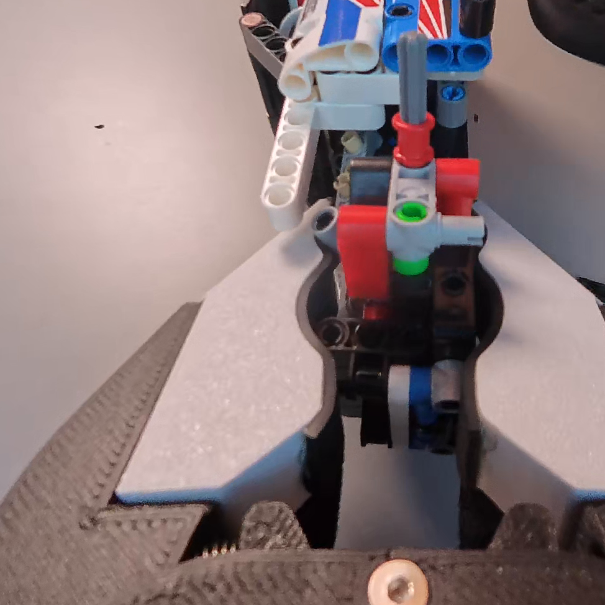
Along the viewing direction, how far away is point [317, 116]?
I'd say 11.3 cm.
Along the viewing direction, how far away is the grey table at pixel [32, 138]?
I'd say 23.9 cm.
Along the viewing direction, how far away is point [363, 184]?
I'd say 9.3 cm.
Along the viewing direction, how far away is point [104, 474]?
I'd say 7.4 cm.
